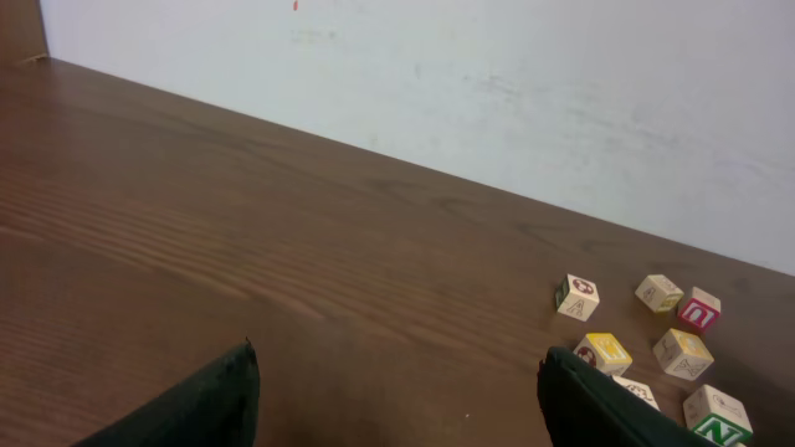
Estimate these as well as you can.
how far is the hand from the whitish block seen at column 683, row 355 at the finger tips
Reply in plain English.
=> The whitish block seen at column 683, row 355 lies roughly 37.2cm from the fingertips.
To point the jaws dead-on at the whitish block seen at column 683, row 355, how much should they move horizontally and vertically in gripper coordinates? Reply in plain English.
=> In the gripper's frame, pointing the fingers straight at the whitish block seen at column 683, row 355 calls for a shift of 25.3cm to the right and 18.9cm down.
